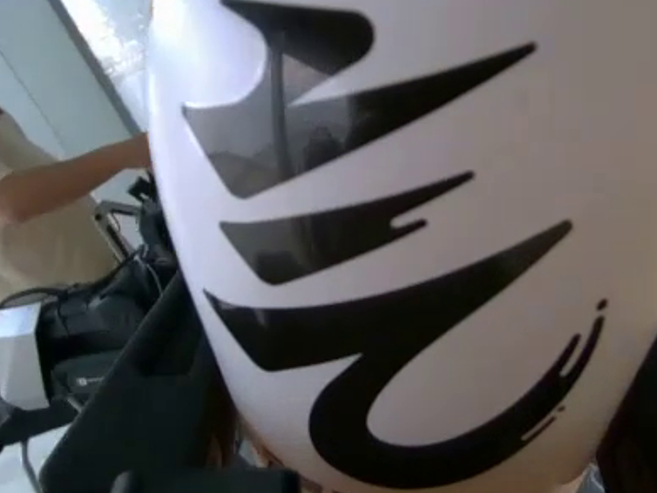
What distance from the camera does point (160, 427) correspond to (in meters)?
0.073

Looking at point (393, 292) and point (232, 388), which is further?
point (232, 388)

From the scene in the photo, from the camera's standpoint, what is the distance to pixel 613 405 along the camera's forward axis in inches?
2.93

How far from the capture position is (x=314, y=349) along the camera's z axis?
2.51 inches

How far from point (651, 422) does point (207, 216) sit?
64 mm

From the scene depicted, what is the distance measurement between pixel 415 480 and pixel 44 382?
0.610 m

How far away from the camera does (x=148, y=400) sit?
7.6cm

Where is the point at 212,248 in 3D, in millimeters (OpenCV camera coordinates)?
(-13, 0, 63)

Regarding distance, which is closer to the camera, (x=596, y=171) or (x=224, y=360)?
(x=596, y=171)

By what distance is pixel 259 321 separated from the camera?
0.212ft

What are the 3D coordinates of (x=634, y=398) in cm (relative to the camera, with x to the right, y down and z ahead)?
(4.4, 2.2, 7.7)

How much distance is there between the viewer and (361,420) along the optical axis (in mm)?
68

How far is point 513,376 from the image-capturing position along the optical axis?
2.49 inches

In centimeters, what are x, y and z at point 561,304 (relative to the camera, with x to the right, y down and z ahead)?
(2.5, 0.6, 5.9)

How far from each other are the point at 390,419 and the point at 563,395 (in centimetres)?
2.2

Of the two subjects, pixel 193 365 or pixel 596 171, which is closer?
pixel 596 171

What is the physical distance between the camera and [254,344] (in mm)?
67

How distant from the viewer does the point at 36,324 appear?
565 mm

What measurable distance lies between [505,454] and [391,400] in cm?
1.9

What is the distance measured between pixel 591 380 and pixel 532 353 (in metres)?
0.012
